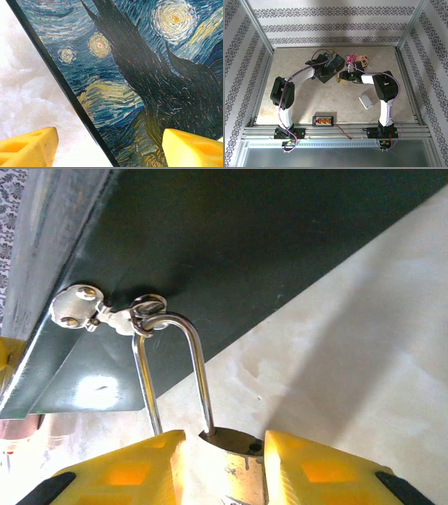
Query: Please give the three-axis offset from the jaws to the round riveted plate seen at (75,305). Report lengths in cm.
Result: 4.7 left, 4.5 up and 1.1 forward
